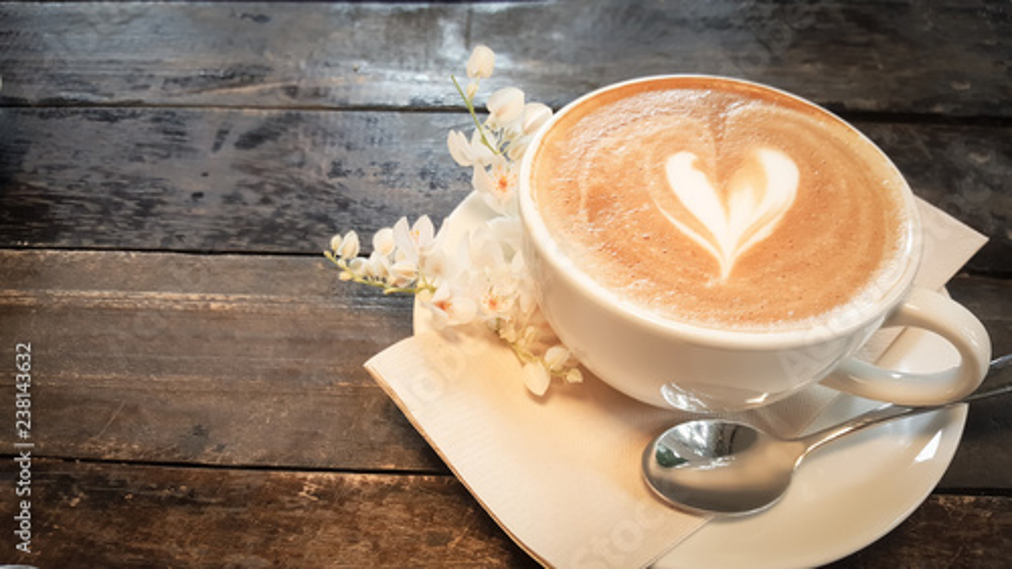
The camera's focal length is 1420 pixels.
Operator: How far off is the cup handle at pixel (923, 383) from whoever took this picture? Give it in m.
Robot: The cup handle at pixel (923, 383) sits about 0.389m away.
Operator: how big is the cup handle at pixel (923, 383) lengthwise
Give it in m.
Robot: Approximately 0.044m.
Operator: I'm curious how wide the white coffee cup at pixel (741, 353) is. Give it in m.
Robot: 0.118m
Operator: To pick up the cup handle at pixel (923, 383), how wide is it across? Give it in m.
Robot: My estimate is 0.028m.
Operator: Distance between the cappuccino coffee at pixel (723, 203) and the white saucer at pixel (824, 478) please
Give it in m.
Robot: Roughly 0.081m in a straight line.
Operator: How long is the cappuccino coffee at pixel (723, 203) please? Give it in m.
Robot: 0.107m.
Operator: The white saucer at pixel (824, 478) length? Give it in m.
Robot: close to 0.143m
